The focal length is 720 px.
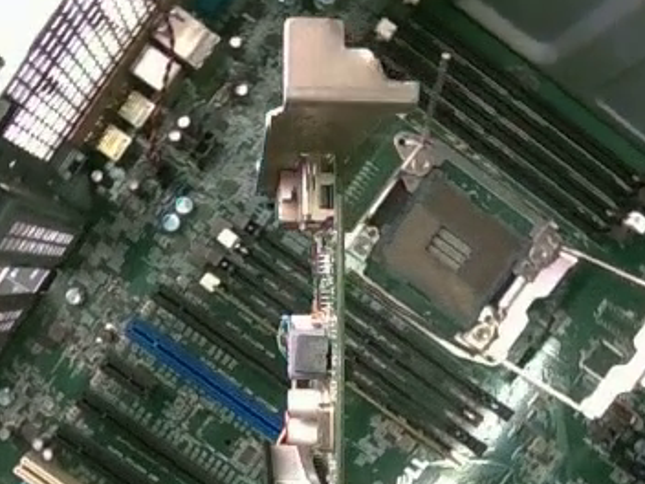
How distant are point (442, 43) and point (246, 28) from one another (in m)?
0.09

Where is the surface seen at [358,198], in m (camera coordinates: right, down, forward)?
(0.016, -0.019, 0.344)

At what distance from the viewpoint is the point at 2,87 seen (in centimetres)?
18.7

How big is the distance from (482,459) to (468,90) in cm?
17.4

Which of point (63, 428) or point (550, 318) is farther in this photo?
point (550, 318)

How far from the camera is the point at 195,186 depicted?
1.109ft

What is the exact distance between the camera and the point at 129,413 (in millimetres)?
328

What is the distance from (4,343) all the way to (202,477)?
0.11m

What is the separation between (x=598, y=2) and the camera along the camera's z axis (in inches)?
11.43

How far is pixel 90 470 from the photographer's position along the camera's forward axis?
32.4 cm

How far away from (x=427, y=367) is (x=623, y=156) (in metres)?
0.14

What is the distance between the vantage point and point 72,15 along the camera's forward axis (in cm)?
22.5

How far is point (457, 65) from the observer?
348 mm

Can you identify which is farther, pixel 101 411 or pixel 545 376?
pixel 545 376

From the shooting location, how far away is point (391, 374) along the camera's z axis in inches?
13.36

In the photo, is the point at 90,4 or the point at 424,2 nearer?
the point at 90,4

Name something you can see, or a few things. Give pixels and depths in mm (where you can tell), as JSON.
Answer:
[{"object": "gpu", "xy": [305, 413], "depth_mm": 150}, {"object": "bare CPU socket", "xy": [457, 246], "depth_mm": 346}, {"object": "bracket", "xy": [328, 90]}]

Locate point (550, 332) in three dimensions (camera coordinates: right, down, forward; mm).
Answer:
(108, 44, 349)
